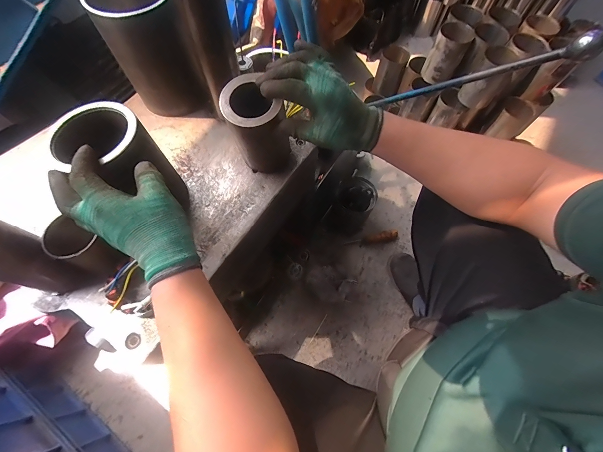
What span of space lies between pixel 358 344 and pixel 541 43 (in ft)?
3.10

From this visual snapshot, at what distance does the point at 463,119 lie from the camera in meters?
0.90

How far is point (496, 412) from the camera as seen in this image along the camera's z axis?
25.7 centimetres

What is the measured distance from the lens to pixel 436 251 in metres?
0.49

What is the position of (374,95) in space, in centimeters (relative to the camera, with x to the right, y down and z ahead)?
(27.1, -48.9, 104.8)

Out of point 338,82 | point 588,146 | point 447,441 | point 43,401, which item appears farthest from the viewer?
point 588,146

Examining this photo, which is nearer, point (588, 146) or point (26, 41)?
point (26, 41)

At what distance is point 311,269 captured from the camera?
888 mm

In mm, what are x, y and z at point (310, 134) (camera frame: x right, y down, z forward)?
(13, -125, 383)

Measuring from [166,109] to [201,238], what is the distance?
273mm

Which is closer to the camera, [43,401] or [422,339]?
[422,339]

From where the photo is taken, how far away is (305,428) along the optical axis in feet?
1.11

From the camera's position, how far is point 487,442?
24.6 centimetres

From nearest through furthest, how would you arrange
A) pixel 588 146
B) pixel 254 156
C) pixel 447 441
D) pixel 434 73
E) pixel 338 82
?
pixel 447 441
pixel 338 82
pixel 254 156
pixel 434 73
pixel 588 146

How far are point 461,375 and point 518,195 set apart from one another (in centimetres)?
23.0

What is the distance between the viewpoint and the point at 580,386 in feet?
0.70

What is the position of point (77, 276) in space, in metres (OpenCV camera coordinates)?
(-0.320, 0.072, 0.402)

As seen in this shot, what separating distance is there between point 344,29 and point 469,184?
3.047ft

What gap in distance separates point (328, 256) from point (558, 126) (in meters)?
1.09

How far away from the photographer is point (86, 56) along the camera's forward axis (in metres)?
0.60

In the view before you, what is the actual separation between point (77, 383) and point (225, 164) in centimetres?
76.2

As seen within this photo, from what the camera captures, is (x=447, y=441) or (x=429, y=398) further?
(x=429, y=398)

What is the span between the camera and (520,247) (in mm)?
423
